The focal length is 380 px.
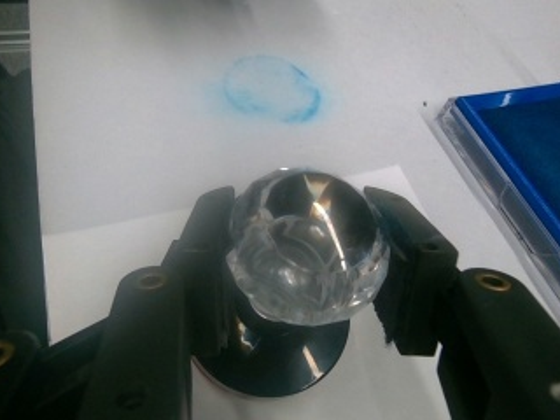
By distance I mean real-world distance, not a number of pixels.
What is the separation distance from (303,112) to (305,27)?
0.223 feet

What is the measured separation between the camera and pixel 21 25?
0.996 meters

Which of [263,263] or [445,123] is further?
[445,123]

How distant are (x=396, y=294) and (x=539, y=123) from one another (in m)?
0.162

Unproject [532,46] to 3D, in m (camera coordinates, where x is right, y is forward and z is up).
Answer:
(0.168, 0.257, 0.109)

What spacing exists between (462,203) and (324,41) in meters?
0.117

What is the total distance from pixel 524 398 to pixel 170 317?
51mm

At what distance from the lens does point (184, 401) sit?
49 millimetres

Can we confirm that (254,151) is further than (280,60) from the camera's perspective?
No

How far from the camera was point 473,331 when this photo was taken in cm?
6.3

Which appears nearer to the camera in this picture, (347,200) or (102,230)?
(347,200)

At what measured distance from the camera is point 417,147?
187mm

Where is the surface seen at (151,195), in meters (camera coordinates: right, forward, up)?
(-0.050, 0.145, 0.006)

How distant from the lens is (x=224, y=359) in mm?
96

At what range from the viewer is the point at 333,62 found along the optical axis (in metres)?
0.208

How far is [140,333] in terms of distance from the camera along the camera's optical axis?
0.190ft

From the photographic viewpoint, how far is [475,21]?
259 mm
